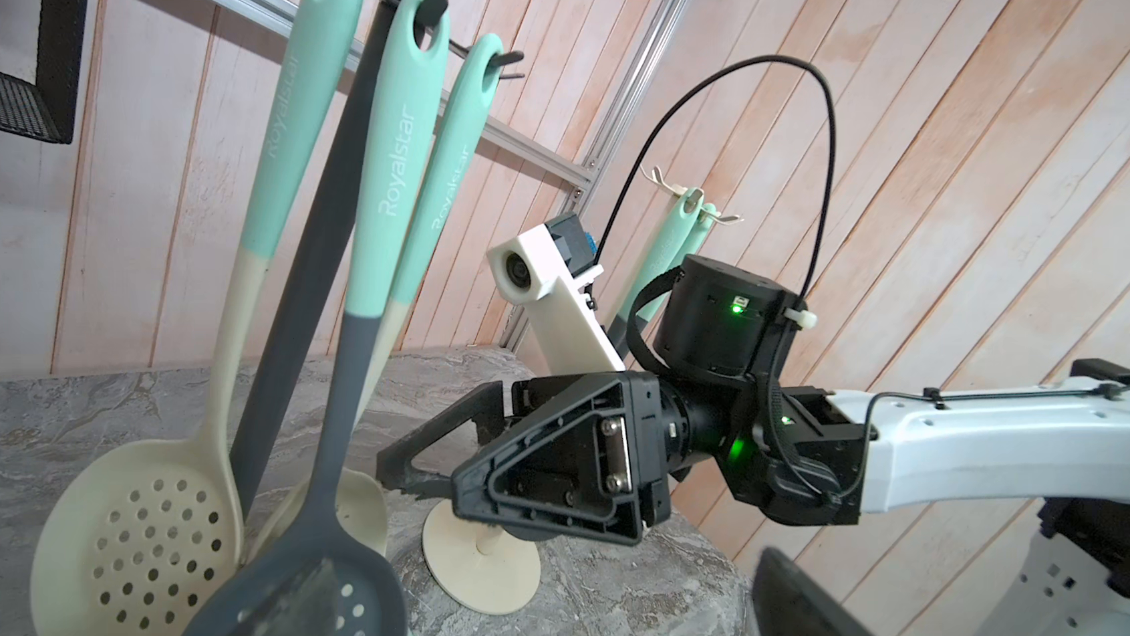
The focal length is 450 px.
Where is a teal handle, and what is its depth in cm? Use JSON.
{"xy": [323, 29], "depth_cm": 14.7}
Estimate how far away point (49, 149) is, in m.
0.371
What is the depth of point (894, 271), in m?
0.657
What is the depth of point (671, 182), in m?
0.841
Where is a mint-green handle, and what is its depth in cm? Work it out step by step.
Position in the image: (412, 71)
Edge pixels: (366, 144), (426, 155)
Apparent span = sqrt((426 - 366)**2 + (155 - 144)**2) = 61 px
Actual span ~ 2.0 cm
Depth = focal length * actual span / apparent span = 450 * 2.0 / 61 = 14.8 cm
